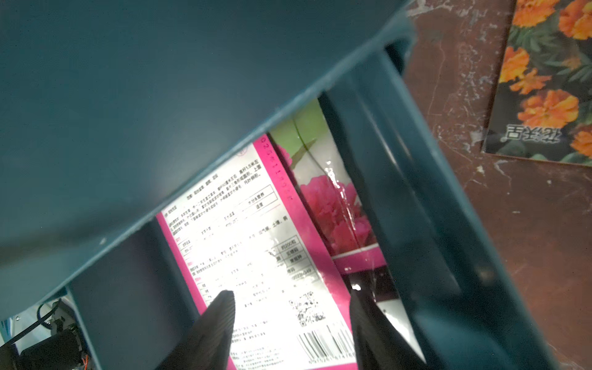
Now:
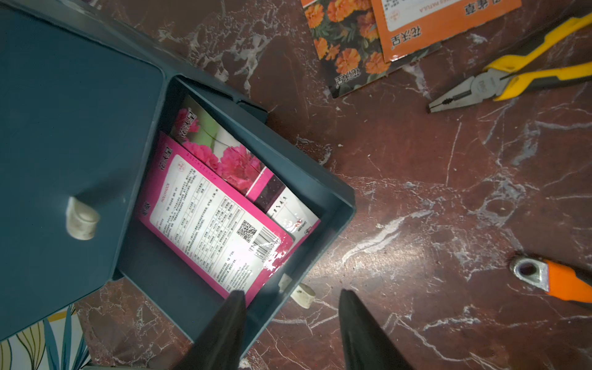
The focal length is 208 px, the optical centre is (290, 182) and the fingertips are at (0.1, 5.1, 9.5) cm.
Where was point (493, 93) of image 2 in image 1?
out of view
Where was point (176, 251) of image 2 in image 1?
[179, 261]
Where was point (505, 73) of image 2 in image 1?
out of view
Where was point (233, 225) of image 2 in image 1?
[289, 287]
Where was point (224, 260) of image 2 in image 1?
[245, 322]
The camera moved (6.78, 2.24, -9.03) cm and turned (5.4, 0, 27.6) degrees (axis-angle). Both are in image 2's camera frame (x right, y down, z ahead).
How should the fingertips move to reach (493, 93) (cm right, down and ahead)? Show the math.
In image 1: out of view, so can't triangulate
Depth by eye ≈ 18.4 cm
Right of the camera ≈ 18.0 cm
Down from the camera ≈ -7.3 cm
From the fingertips = (right, down, depth) − fingertips = (18.0, -7.3, 18.4) − (0.1, 5.1, 9.5) = (17.9, -12.4, 8.9) cm
Would the fingertips close on that exact spot? no
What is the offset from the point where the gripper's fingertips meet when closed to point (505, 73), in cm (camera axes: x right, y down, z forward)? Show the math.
In image 1: out of view, so can't triangulate
Depth by eye ≈ 18.0 cm
Right of the camera ≈ 18.6 cm
Down from the camera ≈ -8.8 cm
From the fingertips = (right, down, depth) − fingertips = (18.6, -8.8, 18.0) − (0.1, 5.1, 9.5) = (18.5, -13.9, 8.5) cm
Would the fingertips close on that exact spot? no
